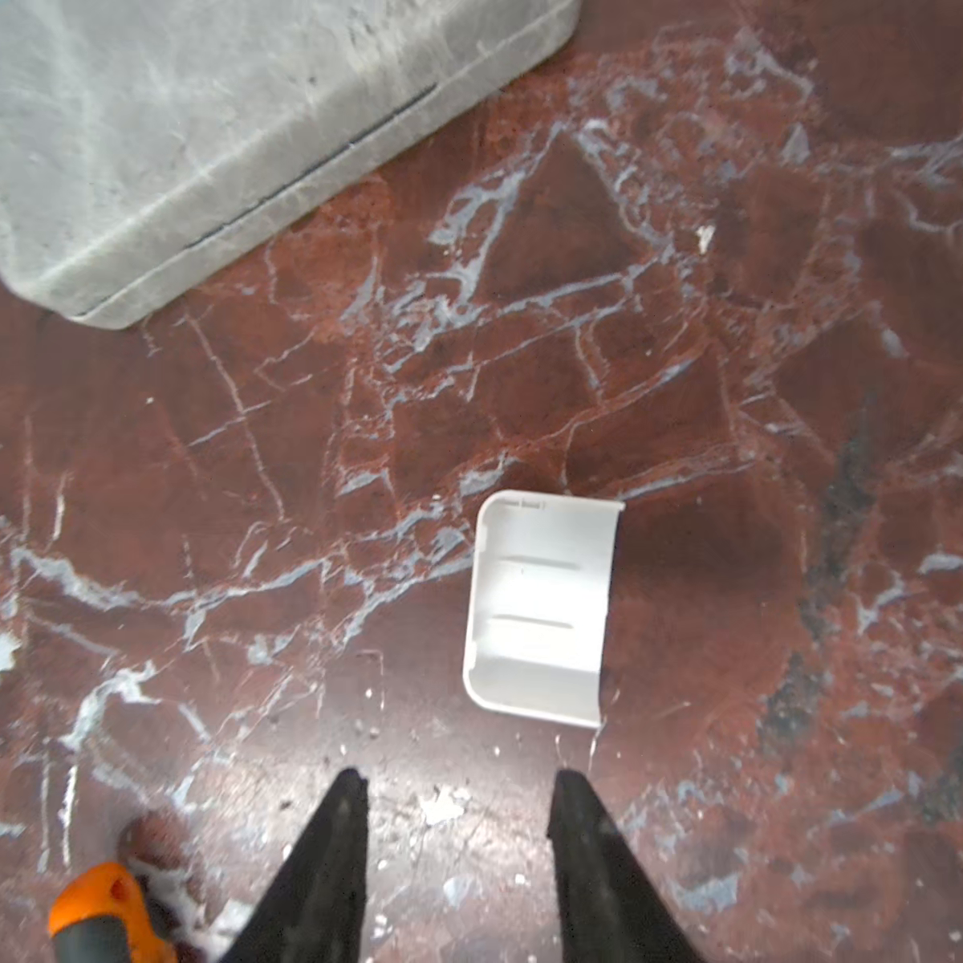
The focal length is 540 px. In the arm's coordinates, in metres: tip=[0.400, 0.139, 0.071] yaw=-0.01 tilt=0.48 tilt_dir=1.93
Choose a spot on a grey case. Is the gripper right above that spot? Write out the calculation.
Grey case: pixel (148, 128)
Where the gripper would land: (482, 683)
Gap right in the picture: about -0.075 m
Gap up in the picture: about 0.129 m
Picture right, in the arm's axes = (cos(yaw), sin(yaw)) = (cos(-0.01), sin(-0.01)) = (1.000, -0.010)
Picture up, in the arm's axes = (-sin(yaw), cos(yaw)) = (0.010, 1.000)
Move = gap right * picture right + gap up * picture up = -0.075 * (1.000, -0.010) + 0.129 * (0.010, 1.000) = (-0.074, 0.130) m
New position = tip + move = (0.400, 0.139) + (-0.074, 0.130) = (0.326, 0.269) m
Distance to move = sqrt((-0.074)^2 + 0.130^2) = 0.150 m
Lined up (within 0.02 m)? 0.150 >= 0.02, so no
